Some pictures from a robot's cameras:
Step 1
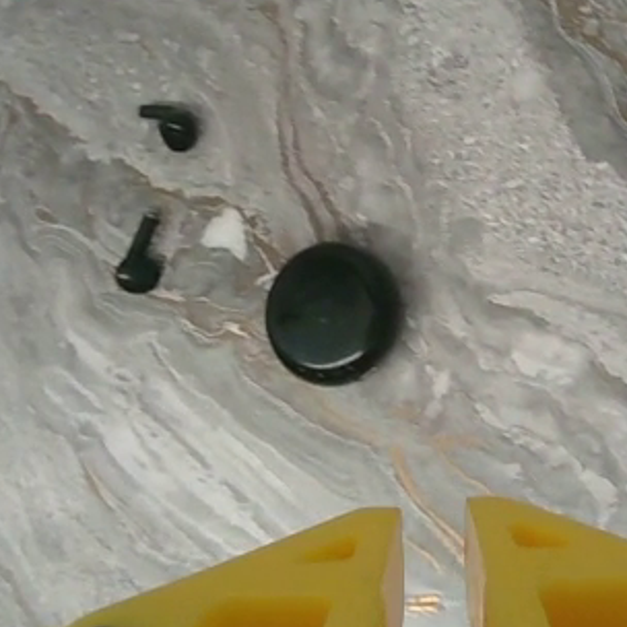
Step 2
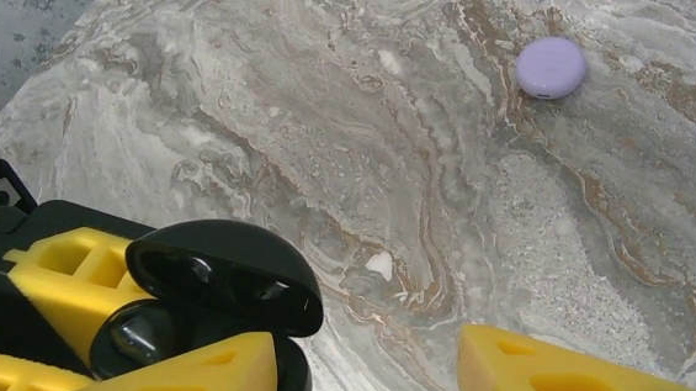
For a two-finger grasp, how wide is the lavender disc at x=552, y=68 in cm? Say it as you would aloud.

Five centimetres.

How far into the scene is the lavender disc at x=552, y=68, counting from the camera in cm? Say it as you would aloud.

Thirty-five centimetres.

